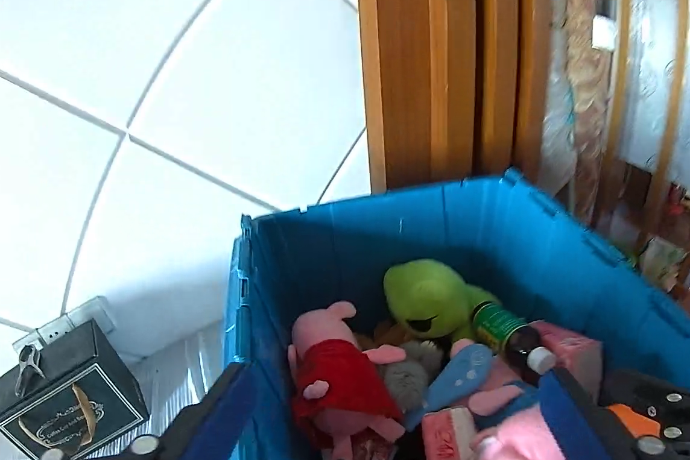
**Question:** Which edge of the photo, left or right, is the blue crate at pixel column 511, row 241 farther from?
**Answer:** Left

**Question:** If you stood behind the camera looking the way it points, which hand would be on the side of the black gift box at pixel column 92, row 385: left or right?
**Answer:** Left

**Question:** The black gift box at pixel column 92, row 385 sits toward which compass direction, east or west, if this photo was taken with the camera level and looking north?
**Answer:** West

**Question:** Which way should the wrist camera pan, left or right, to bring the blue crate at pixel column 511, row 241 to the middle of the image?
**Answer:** Right

